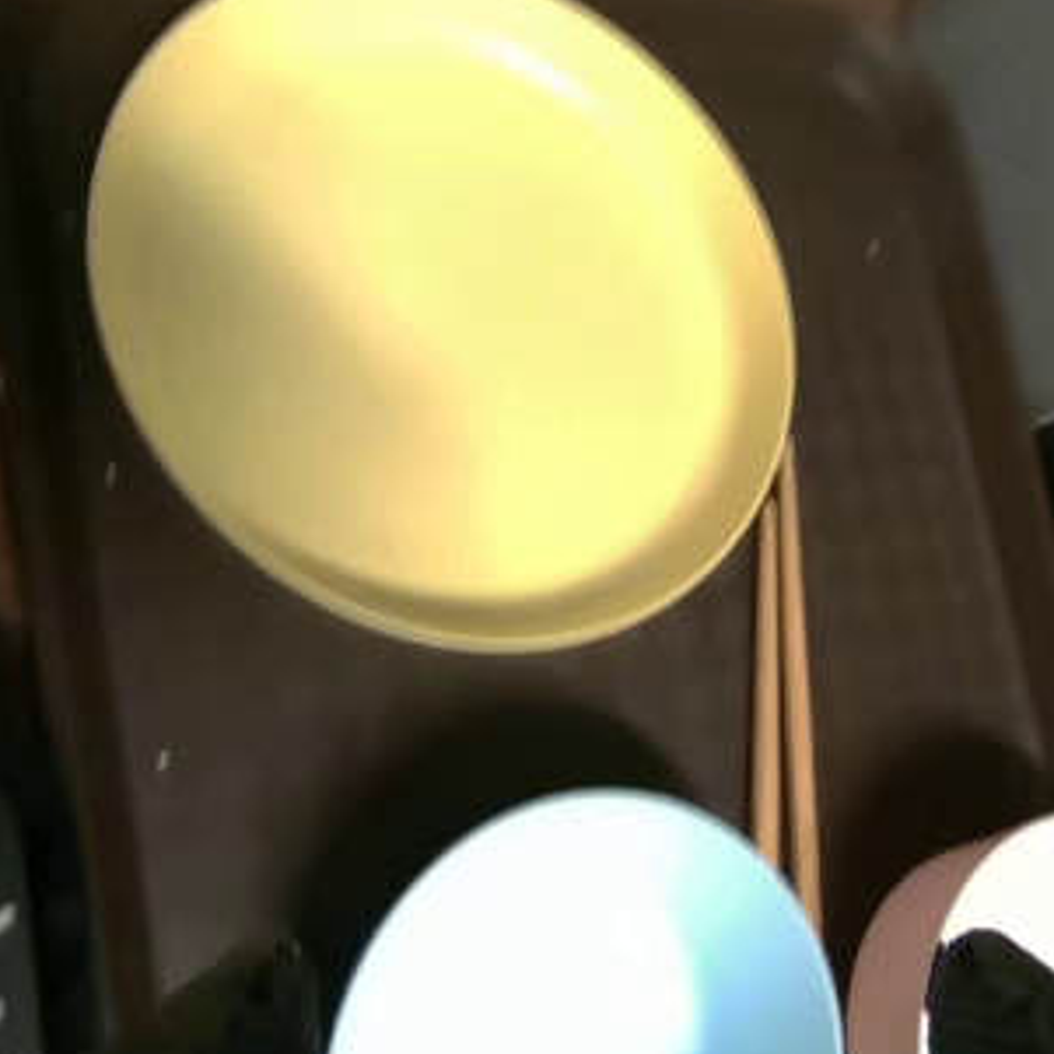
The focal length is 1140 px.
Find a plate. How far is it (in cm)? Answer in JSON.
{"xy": [442, 292], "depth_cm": 30.2}
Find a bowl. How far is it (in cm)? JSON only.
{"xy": [590, 1031], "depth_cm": 28.1}
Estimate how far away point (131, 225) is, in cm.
25.7
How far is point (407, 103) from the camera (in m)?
0.30
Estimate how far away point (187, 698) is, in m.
0.26
